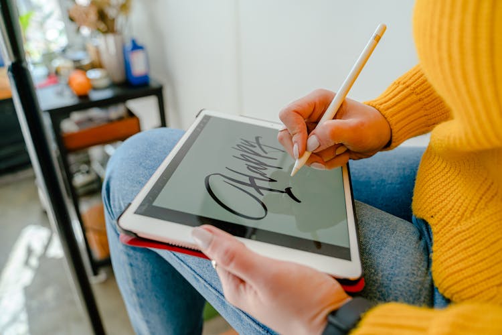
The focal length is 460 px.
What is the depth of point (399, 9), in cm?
53.2
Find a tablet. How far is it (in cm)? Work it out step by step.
Pixel: (248, 196)
Edge pixels: (156, 172), (355, 226)
Apparent size = √((355 - 156)² + (226 - 172)²) = 206 px
Real size ≈ 16.1 cm
Depth = focal length · real size / apparent size = 460 · 16.1 / 206 = 36.0 cm
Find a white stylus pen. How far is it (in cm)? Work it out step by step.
Pixel: (345, 88)
Edge pixels: (291, 176), (383, 25)
Apparent size = √((383 - 291)² + (176 - 25)²) = 177 px
Real size ≈ 14.7 cm
Depth = focal length · real size / apparent size = 460 · 14.7 / 177 = 38.2 cm
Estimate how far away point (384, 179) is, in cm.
45.9
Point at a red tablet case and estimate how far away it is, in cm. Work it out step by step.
Pixel: (196, 252)
Edge pixels: (120, 236), (363, 287)
Apparent size = √((363 - 120)² + (287 - 236)²) = 248 px
Real size ≈ 17.3 cm
Depth = focal length · real size / apparent size = 460 · 17.3 / 248 = 32.1 cm
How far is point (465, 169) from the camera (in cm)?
35.5
